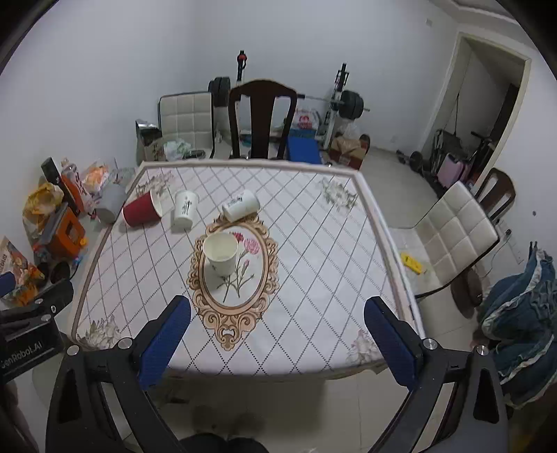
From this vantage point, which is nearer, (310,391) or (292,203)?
(292,203)

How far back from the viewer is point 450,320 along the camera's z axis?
116.2cm

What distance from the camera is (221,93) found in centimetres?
163.9

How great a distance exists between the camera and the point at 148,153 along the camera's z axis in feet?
3.429

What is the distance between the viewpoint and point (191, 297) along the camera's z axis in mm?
445

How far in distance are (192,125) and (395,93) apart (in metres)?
2.369

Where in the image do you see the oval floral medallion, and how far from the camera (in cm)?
[233,279], 48.7 cm

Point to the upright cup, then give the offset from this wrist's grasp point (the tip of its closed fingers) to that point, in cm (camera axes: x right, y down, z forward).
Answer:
(220, 252), offset (-11.7, -0.5, 30.3)

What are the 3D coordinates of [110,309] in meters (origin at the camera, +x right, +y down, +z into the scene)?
(-0.407, 0.177, 0.385)

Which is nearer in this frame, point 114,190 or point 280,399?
point 114,190

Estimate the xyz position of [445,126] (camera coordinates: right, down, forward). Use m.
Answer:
(2.476, -1.608, 2.094)

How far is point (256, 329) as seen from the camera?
16.53 inches

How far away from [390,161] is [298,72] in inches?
66.61

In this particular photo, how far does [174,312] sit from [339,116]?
7.979 ft

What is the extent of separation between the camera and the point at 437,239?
0.917m

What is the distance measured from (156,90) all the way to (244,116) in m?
1.273

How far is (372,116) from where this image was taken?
2208 mm

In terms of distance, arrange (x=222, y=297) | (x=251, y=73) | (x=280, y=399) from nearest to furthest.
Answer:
(x=222, y=297) → (x=280, y=399) → (x=251, y=73)

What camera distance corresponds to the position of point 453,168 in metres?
1.917
